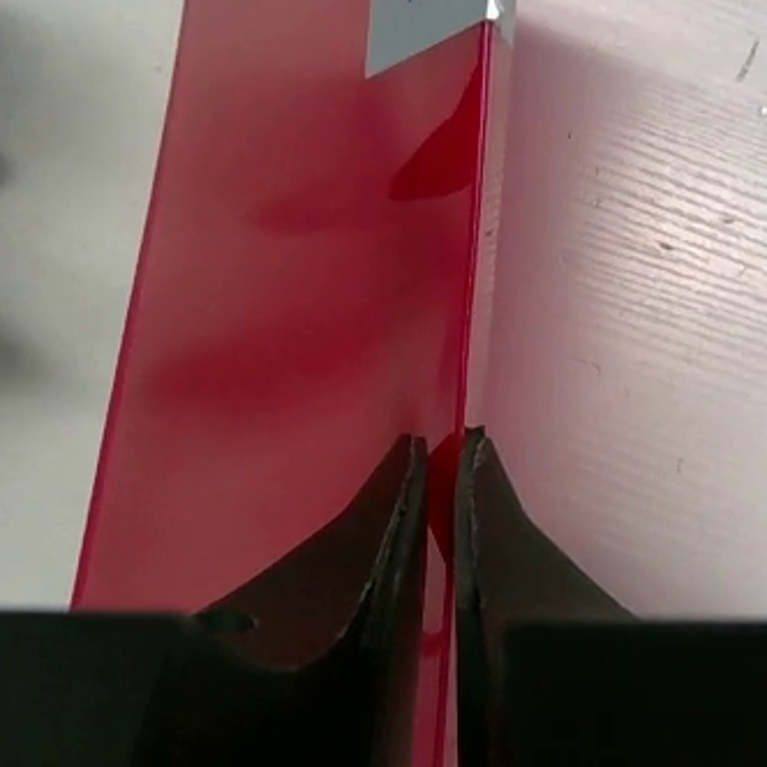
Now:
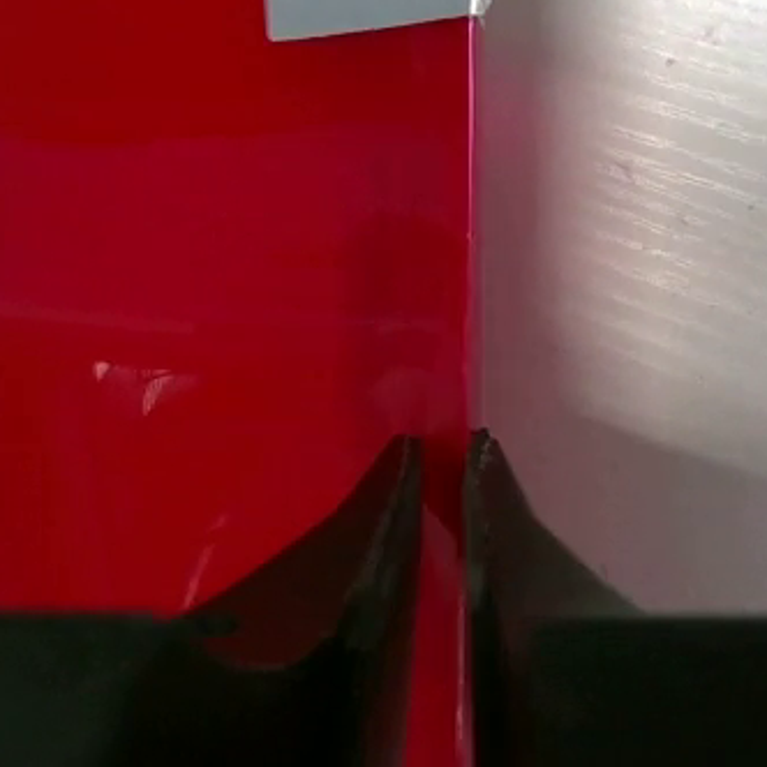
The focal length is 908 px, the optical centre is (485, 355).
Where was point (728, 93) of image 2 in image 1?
[652, 331]
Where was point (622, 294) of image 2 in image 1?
[596, 436]
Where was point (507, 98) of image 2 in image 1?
[535, 329]
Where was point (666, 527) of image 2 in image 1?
[620, 578]
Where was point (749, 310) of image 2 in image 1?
[665, 443]
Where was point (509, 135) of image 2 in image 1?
[535, 348]
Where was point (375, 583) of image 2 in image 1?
on the gripper
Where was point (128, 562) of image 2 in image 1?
hidden
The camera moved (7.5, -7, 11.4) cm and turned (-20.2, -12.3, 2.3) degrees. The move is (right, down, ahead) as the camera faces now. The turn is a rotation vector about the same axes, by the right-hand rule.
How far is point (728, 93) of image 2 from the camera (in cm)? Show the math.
In image 1: (652, 331)
Lens distortion: small
With the camera's turn undone = (652, 331) rotated by (20.2, 12.3, -2.3) degrees = (882, -34)
Disparity in x = 882 - 728 = 154 px
Pixels from centre = 882 - 485 = 397 px
Depth = (focal length * move right - pixels from centre * move ahead) / disparity = (908 * 7.5 - 397 * 11.4) / 154 = (6810 - 4525.8) / 154 = 2284.2 / 154 = 14.8 cm
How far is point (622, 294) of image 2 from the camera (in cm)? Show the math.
In image 1: (596, 436)
Lens distortion: small
With the camera's turn undone = (596, 436) rotated by (20.2, 12.3, -2.3) degrees = (809, 95)
Disparity in y = 95 - 294 = -199 px
Pixels from centre = 95 - 355 = -260 px
Depth = (focal length * move down - pixels from centre * move ahead) / disparity = (908 * (-7) - (-260) * 11.4) / (-199) = (-6356 - (-2964)) / (-199) = -3392 / (-199) = 17.0 cm
